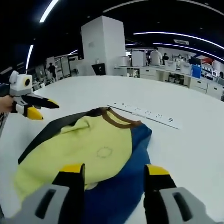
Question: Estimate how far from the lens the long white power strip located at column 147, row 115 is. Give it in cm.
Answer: 32.5 cm

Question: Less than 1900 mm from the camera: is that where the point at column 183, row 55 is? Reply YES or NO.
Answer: NO

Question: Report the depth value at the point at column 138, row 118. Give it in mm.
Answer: 310 mm

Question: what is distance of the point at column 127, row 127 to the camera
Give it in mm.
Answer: 270 mm

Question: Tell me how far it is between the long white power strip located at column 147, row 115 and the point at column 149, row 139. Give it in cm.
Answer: 13.2 cm

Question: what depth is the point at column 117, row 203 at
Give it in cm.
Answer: 10.3 cm

